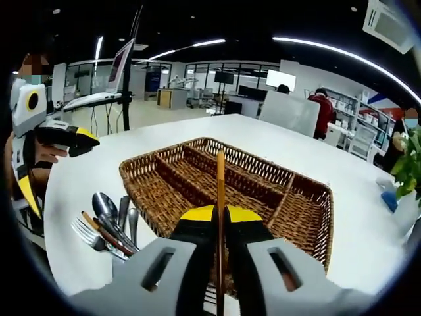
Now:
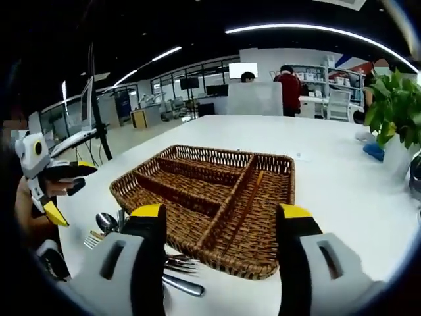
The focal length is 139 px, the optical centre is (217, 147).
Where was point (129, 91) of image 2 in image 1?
[163, 68]
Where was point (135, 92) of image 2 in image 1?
[167, 71]
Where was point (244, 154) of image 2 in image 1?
[285, 171]
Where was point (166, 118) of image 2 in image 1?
[191, 105]
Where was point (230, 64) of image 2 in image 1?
[270, 71]
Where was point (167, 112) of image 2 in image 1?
[194, 100]
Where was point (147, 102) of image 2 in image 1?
[177, 84]
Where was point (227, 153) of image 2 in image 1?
[266, 164]
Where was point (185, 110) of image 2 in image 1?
[212, 102]
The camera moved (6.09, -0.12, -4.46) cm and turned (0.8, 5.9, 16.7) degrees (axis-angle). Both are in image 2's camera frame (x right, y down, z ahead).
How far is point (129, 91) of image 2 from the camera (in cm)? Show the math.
Match in image 1: (163, 68)
Lens distortion: too large to triangulate
Depth ≈ 490.3 cm
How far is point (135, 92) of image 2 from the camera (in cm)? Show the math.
Match in image 1: (167, 71)
Lens distortion: too large to triangulate
Depth ≈ 506.4 cm
